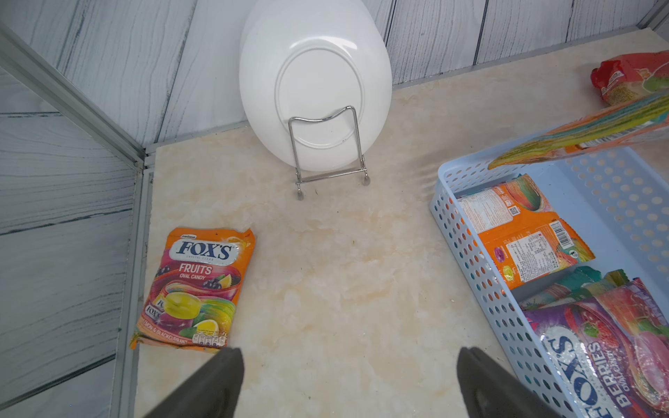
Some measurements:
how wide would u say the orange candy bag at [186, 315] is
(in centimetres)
11.8
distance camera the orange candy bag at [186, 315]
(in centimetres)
29.8
